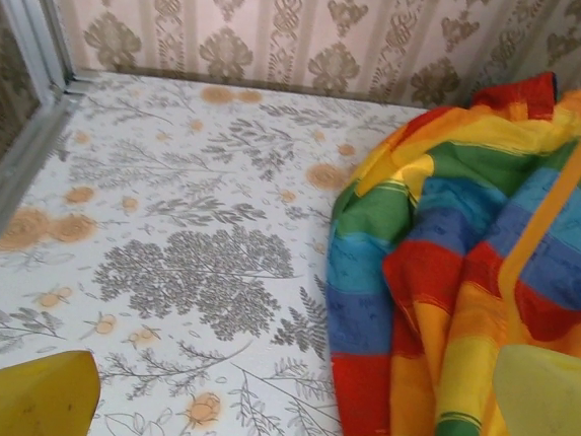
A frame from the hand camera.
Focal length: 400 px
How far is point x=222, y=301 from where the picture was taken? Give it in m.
Estimated at 0.305 m.
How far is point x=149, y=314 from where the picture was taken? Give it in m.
Estimated at 0.289 m.
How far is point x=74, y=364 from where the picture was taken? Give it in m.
Estimated at 0.085 m.
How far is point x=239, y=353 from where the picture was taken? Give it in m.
Estimated at 0.280 m.
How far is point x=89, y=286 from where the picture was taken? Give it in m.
Estimated at 0.297 m.
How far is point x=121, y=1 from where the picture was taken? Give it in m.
Estimated at 0.459 m.
